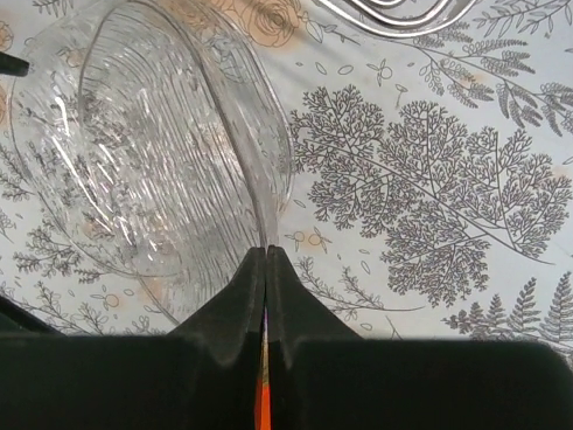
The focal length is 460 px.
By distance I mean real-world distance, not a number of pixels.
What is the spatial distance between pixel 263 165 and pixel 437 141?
0.091 m

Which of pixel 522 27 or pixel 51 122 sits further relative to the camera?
pixel 51 122

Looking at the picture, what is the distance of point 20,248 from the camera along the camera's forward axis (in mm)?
284

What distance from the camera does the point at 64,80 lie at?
0.798 feet

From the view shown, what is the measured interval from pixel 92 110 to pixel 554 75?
0.237 m

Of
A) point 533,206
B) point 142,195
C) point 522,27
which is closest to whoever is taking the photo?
point 522,27

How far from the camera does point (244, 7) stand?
8.72 inches

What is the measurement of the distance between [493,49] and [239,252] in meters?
0.169

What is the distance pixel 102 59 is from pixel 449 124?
0.605 ft

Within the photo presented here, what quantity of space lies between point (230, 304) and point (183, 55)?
17.4 cm

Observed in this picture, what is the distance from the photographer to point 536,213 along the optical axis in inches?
9.55

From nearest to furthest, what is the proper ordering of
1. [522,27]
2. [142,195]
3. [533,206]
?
1. [522,27]
2. [533,206]
3. [142,195]

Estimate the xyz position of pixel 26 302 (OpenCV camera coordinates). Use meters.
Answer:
(-0.172, 0.058, 0.298)

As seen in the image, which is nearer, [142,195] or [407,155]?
[407,155]

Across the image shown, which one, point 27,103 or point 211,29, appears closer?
point 211,29

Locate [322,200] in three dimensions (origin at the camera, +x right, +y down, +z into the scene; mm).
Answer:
(20, -8, 252)

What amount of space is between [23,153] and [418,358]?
0.932 ft

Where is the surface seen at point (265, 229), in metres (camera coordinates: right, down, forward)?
(-0.012, 0.008, 0.262)

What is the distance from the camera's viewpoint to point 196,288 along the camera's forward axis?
0.280 m

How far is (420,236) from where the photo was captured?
0.833ft

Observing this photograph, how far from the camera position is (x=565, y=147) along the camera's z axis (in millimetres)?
229

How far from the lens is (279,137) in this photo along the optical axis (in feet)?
0.795

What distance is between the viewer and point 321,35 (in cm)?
22.3
